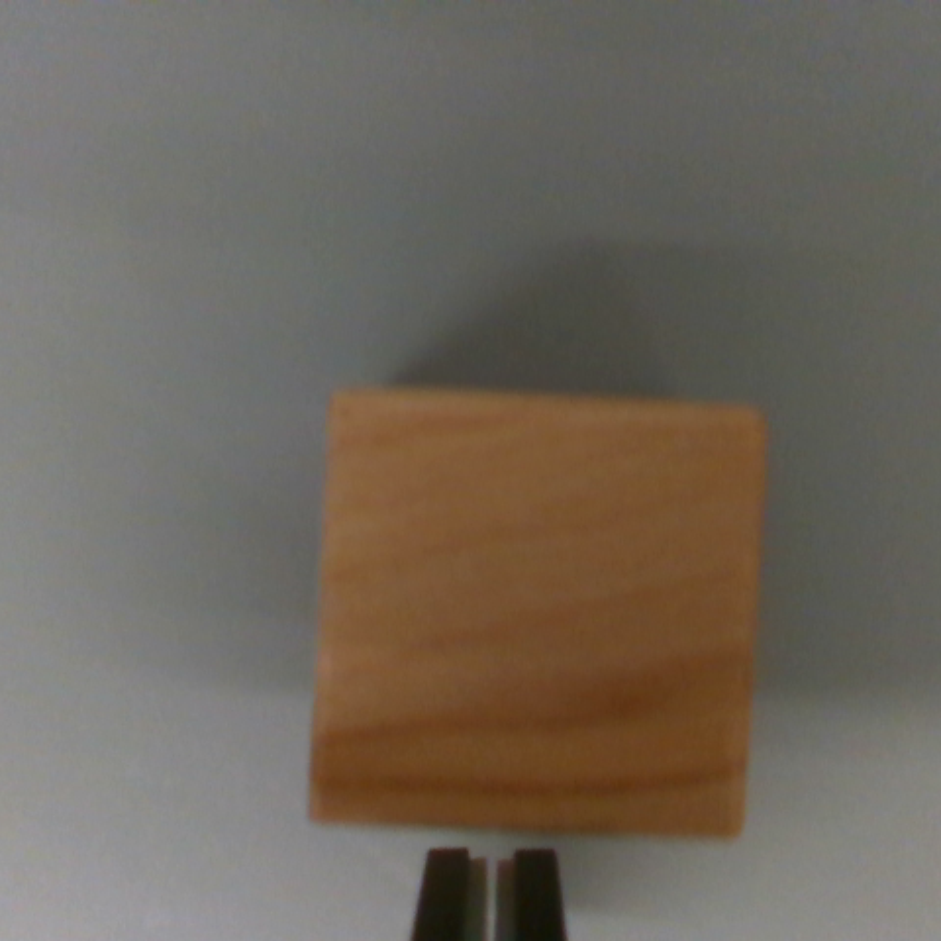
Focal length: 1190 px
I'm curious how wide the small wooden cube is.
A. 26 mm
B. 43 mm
B. 43 mm

